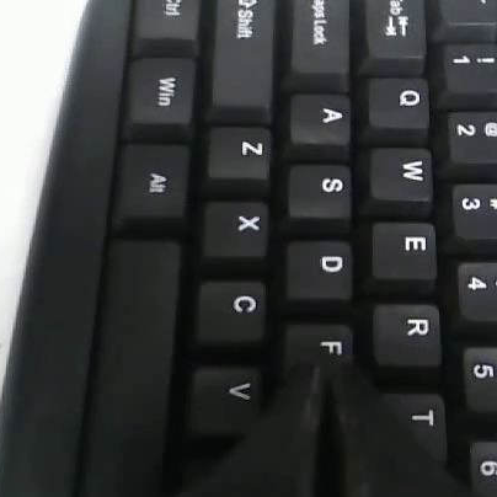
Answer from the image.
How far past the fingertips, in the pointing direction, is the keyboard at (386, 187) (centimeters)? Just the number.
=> 3.6
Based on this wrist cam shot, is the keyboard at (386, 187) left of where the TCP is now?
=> no
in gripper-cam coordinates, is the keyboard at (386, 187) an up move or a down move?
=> up
